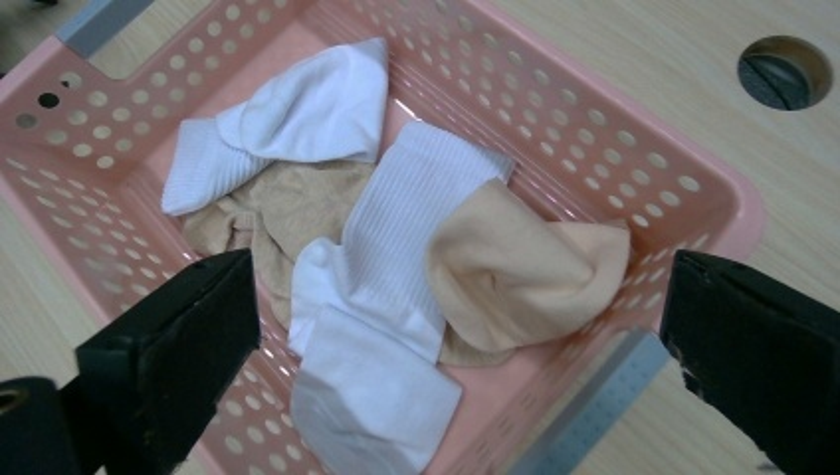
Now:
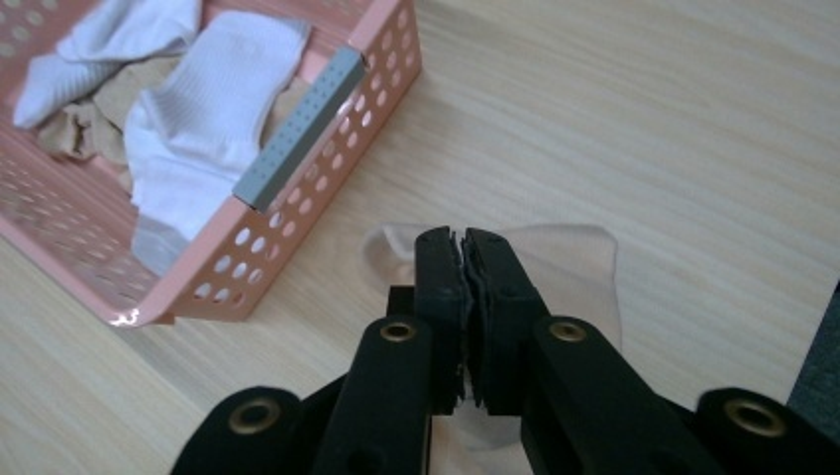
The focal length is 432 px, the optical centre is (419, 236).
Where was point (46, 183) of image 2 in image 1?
hidden
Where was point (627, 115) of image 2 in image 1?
out of view
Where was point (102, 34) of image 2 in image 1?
[273, 127]
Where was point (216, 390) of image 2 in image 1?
out of view
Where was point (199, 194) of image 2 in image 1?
[370, 359]
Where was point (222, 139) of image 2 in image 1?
[407, 302]
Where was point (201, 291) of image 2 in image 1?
out of view
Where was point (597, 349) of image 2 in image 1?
on the gripper
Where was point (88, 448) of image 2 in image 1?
out of view
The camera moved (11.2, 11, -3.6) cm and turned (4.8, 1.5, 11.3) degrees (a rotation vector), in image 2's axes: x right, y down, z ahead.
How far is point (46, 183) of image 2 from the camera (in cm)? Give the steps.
Match in image 1: hidden, so can't triangulate
Estimated depth ≈ 27.3 cm
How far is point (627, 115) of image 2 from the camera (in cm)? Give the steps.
Match in image 1: out of view, so can't triangulate
Estimated depth ≈ 24.3 cm
